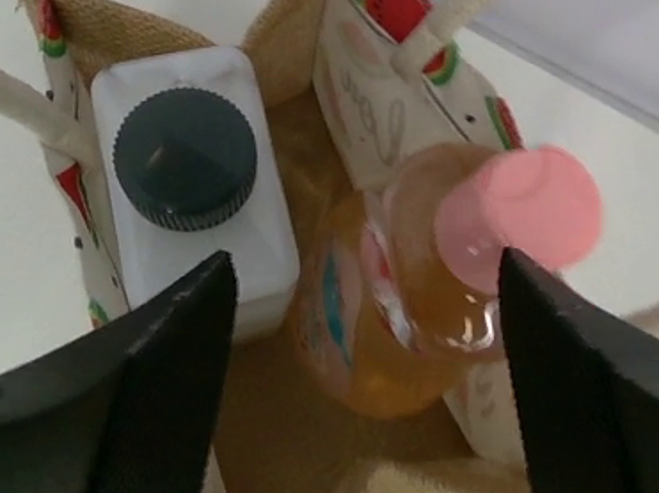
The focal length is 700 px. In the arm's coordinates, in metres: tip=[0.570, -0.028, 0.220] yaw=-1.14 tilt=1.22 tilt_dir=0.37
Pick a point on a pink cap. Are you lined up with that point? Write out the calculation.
Pink cap: at (531, 203)
Spot straight below the gripper: (338, 303)
Offset right in the picture ≈ 0.032 m
Offset up in the picture ≈ 0.010 m
Picture right, in the arm's axes = (cos(yaw), sin(yaw)) = (cos(-1.14), sin(-1.14)) = (0.418, -0.909)
Picture up, in the arm's axes = (-sin(yaw), cos(yaw)) = (0.909, 0.418)
Move = offset right · picture right + offset up · picture up = 0.032 · (0.418, -0.909) + 0.010 · (0.909, 0.418) = (0.022, -0.025) m
Goal = tip + move = (0.570, -0.028) + (0.022, -0.025) = (0.592, -0.053) m
Length of the move = √(0.022² + (-0.025)²) = 0.033 m
Lined up (within 0.02 m)? 0.033 ≥ 0.02, so no
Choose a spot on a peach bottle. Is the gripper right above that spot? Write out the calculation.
Peach bottle: at (409, 275)
Spot straight below the gripper: (338, 303)
Offset right in the picture ≈ 0.015 m
Offset up in the picture ≈ 0.003 m
Picture right, in the arm's axes = (cos(yaw), sin(yaw)) = (cos(-1.14), sin(-1.14)) = (0.418, -0.909)
Picture up, in the arm's axes = (-sin(yaw), cos(yaw)) = (0.909, 0.418)
Move = offset right · picture right + offset up · picture up = 0.015 · (0.418, -0.909) + 0.003 · (0.909, 0.418) = (0.009, -0.012) m
Goal = tip + move = (0.570, -0.028) + (0.009, -0.012) = (0.579, -0.040) m
Length of the move = √(0.009² + (-0.012)²) = 0.015 m
Lined up (within 0.02 m)? 0.015 < 0.02, so yes
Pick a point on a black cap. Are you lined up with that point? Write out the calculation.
Black cap: at (183, 142)
Spot straight below the gripper: (338, 303)
Offset right in the picture ≈ -0.043 m
Offset up in the picture ≈ 0.034 m
Picture right, in the arm's axes = (cos(yaw), sin(yaw)) = (cos(-1.14), sin(-1.14)) = (0.418, -0.909)
Picture up, in the arm's axes = (-sin(yaw), cos(yaw)) = (0.909, 0.418)
Move = offset right · picture right + offset up · picture up = -0.043 · (0.418, -0.909) + 0.034 · (0.909, 0.418) = (0.013, 0.053) m
Goal = tip + move = (0.570, -0.028) + (0.013, 0.053) = (0.583, 0.025) m
Length of the move = √(0.013² + 0.053²) = 0.055 m
Lined up (within 0.02 m)? 0.055 ≥ 0.02, so no
